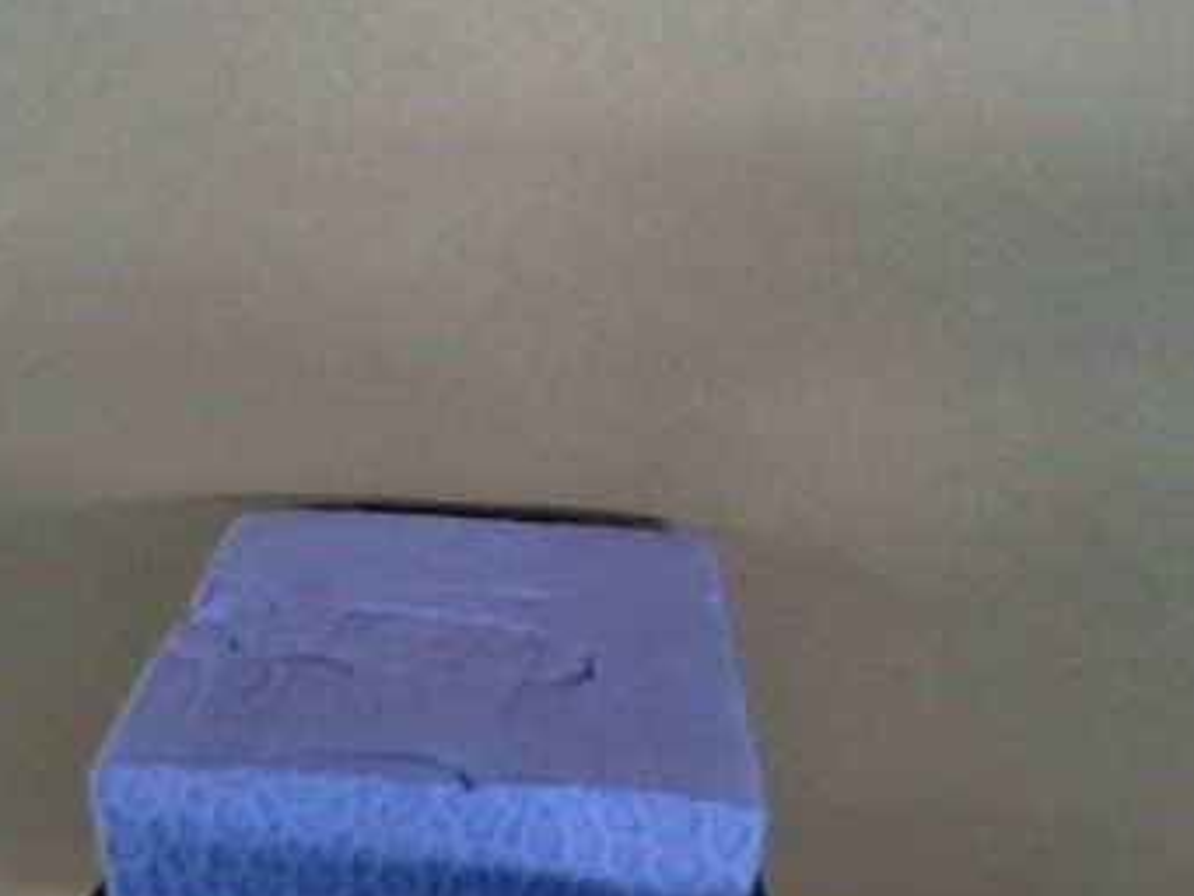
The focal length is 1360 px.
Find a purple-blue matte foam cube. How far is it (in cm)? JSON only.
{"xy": [432, 789], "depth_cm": 11.6}
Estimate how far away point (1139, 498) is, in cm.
17.7
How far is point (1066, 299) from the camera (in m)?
0.168
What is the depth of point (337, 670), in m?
0.133
